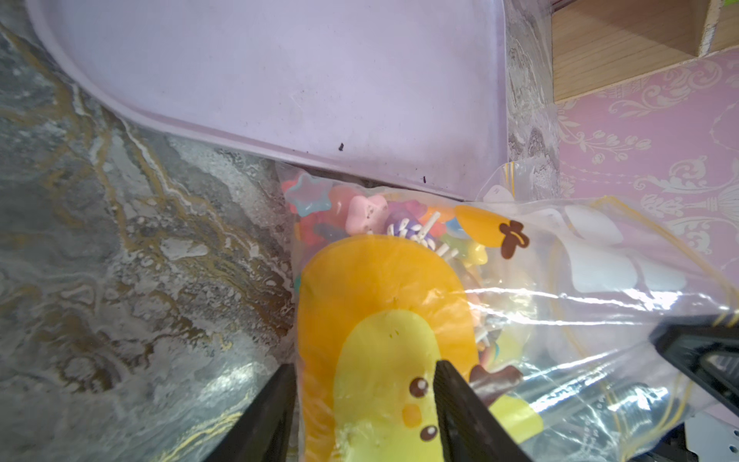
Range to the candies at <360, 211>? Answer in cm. 10.3 centimetres.
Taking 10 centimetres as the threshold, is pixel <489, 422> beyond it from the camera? No.
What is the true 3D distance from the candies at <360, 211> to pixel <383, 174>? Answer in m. 0.088 metres.
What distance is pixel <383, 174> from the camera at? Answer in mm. 185 millimetres.
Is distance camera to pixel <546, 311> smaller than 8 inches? Yes.
